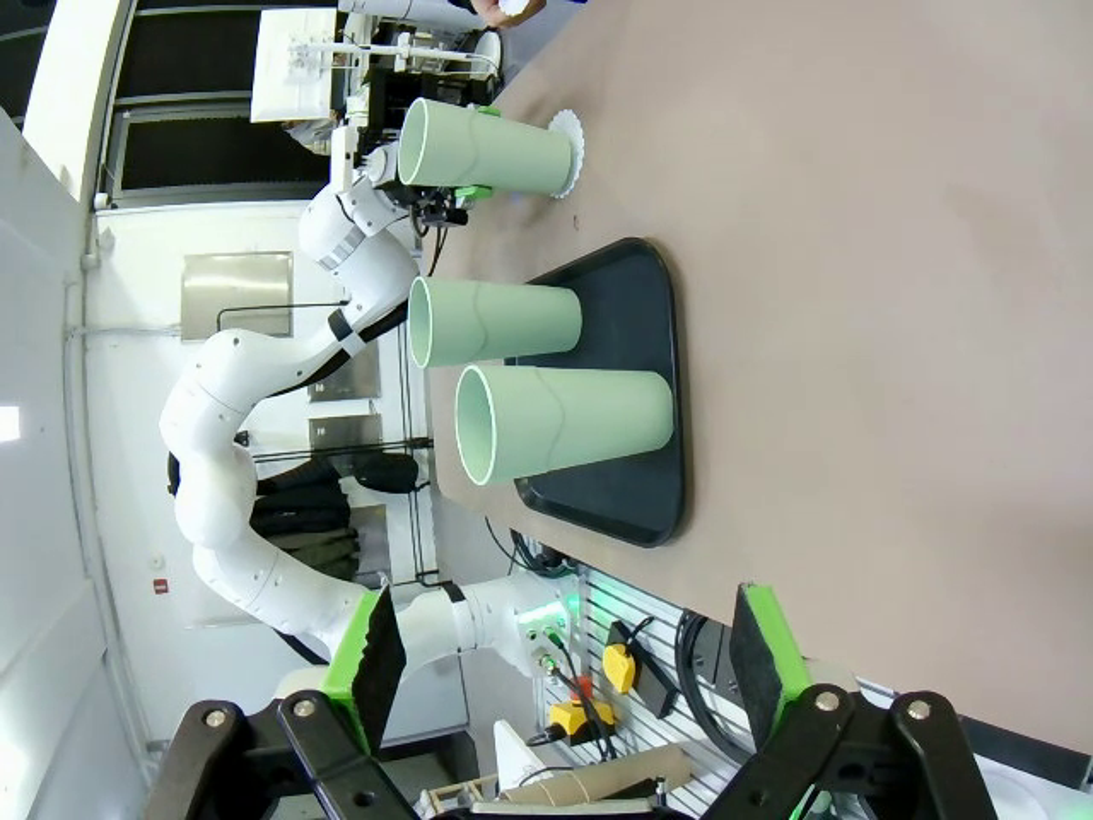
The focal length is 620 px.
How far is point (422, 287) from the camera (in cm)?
56.0
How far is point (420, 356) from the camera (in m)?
0.59
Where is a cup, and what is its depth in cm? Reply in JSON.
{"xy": [525, 419], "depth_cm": 41.5}
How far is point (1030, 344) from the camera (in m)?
0.23
